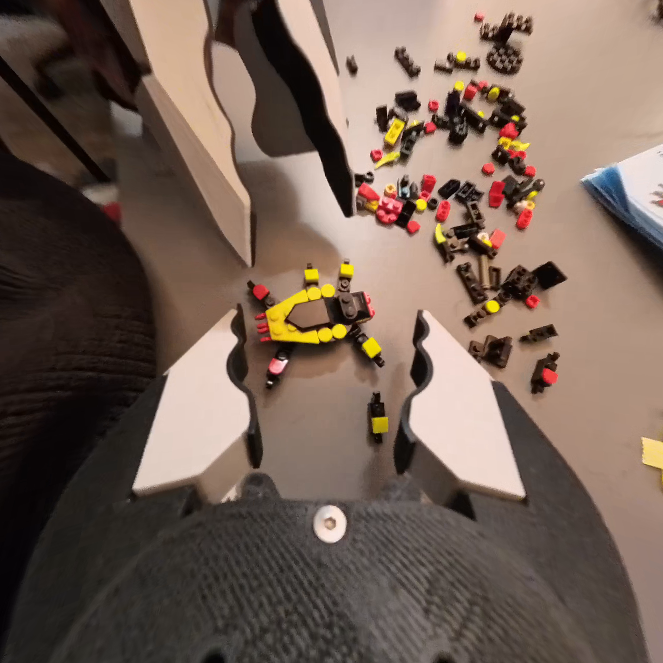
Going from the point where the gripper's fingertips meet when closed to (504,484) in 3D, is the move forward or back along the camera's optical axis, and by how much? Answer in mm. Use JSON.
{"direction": "back", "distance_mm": 93}

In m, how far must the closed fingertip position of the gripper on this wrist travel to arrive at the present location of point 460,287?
0.095

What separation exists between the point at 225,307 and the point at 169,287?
0.117ft

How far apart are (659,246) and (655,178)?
0.169 feet

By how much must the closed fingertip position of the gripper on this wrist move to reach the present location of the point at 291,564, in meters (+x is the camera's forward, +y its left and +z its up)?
(-0.108, 0.006, -0.052)

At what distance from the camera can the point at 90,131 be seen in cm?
99.0

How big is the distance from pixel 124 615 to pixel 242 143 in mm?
240

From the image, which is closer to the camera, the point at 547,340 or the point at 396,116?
the point at 547,340

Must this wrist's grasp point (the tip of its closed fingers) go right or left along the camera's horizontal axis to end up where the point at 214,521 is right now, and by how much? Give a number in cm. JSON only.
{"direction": "left", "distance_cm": 2.1}

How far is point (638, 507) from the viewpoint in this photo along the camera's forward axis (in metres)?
0.161

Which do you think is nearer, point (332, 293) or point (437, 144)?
point (332, 293)

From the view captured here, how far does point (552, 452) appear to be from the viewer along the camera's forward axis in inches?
2.60

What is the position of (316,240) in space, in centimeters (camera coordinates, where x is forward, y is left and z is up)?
(18.6, 1.0, 6.1)

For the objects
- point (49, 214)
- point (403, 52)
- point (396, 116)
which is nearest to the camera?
point (49, 214)

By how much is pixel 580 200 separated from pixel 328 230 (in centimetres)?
20.0

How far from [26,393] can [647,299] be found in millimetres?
348

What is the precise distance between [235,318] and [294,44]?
0.120 m

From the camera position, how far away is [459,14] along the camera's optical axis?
0.259m

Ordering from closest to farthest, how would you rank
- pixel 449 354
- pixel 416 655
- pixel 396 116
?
pixel 416 655, pixel 449 354, pixel 396 116

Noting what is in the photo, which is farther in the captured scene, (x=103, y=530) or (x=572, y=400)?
(x=572, y=400)

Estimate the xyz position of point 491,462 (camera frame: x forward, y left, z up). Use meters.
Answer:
(0.064, -0.037, -0.030)

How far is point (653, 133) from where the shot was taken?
243 millimetres

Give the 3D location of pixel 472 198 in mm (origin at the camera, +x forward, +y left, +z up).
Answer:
(203, -103, 97)

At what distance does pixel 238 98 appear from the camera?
20.9 centimetres

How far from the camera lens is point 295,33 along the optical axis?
0.119 m

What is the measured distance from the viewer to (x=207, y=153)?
0.095 meters

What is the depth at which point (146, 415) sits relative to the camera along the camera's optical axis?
7.4cm
